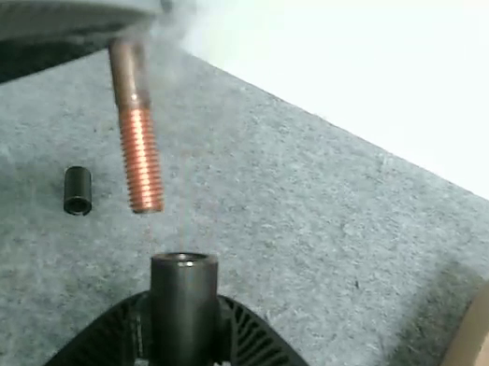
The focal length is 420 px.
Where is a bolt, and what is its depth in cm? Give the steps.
Pixel: (136, 139)
Endpoints: (124, 40), (148, 212)
Span in the image = √((148 - 124)² + (212 - 40)²) = 174 px
Physical span ≈ 4.6 cm
Distance = focal length × physical span / span in the image = 420 × 4.6 / 174 = 11.1 cm
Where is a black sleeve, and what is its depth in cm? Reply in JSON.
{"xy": [184, 312], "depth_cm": 11.6}
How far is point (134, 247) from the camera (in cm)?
26.6
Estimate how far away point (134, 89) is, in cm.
11.3
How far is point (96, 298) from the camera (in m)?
0.234
